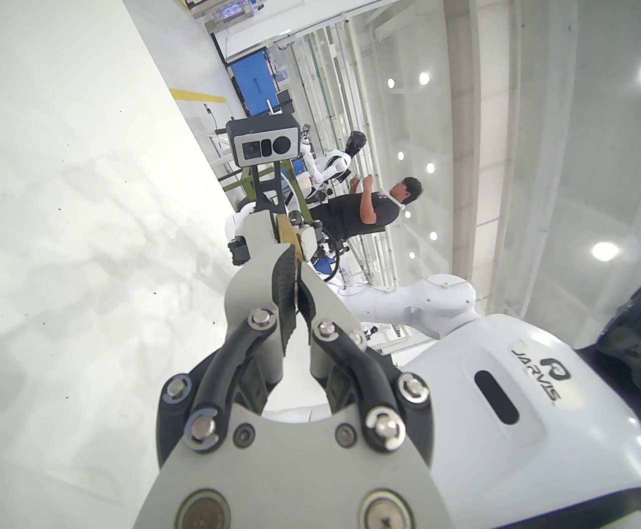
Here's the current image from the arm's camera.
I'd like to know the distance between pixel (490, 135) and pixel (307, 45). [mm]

approximately 3973 mm

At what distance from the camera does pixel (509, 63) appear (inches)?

approximately 107.3 in

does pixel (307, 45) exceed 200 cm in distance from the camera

yes

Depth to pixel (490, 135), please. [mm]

approximately 3258 mm

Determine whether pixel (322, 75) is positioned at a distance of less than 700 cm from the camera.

yes

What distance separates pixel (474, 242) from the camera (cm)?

approximately 419.1 cm

